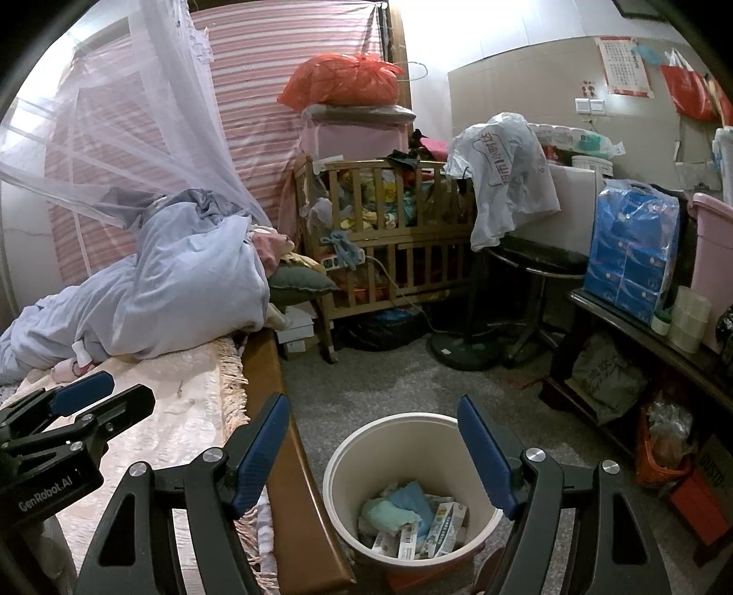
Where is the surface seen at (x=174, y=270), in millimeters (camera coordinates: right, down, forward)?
(-360, -101, 428)

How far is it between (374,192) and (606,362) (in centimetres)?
100.9

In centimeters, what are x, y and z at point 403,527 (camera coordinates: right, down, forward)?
(5.9, 34.4, 38.6)

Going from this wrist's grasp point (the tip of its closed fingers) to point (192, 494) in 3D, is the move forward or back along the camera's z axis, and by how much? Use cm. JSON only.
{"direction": "back", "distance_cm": 7.3}

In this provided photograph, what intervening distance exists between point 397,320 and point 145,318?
0.985 metres

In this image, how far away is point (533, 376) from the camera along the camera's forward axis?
1.029m

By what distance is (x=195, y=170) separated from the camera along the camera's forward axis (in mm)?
523

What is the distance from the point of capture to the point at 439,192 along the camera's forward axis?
107.9 centimetres

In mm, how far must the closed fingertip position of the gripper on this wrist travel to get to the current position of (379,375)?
1025

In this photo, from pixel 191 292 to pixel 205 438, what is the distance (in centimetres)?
24.9

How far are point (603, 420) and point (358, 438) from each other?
0.778 m

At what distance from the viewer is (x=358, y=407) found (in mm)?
981

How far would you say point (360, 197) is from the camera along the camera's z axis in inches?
38.78

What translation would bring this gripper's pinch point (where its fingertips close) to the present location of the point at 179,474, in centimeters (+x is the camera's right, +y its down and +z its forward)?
(-6.2, 1.1, -6.3)

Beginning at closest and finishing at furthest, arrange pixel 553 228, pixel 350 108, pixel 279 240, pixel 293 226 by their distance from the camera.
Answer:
pixel 279 240
pixel 553 228
pixel 350 108
pixel 293 226

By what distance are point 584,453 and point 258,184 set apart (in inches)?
76.80

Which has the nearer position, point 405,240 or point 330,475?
point 330,475

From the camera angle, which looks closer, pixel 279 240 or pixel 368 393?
pixel 279 240

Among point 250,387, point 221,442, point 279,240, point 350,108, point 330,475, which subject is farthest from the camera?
point 350,108

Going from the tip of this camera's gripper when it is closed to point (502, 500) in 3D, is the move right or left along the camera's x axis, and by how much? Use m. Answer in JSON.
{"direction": "right", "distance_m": 0.040}

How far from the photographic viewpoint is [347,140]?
42.93 inches

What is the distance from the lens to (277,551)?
19.0cm

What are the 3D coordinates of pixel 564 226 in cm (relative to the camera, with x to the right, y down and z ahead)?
(73.5, -36.7, 82.9)

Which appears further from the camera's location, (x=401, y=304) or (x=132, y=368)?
(x=401, y=304)

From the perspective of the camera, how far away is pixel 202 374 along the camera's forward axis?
424mm

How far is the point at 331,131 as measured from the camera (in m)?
1.046

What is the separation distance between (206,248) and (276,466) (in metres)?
0.424
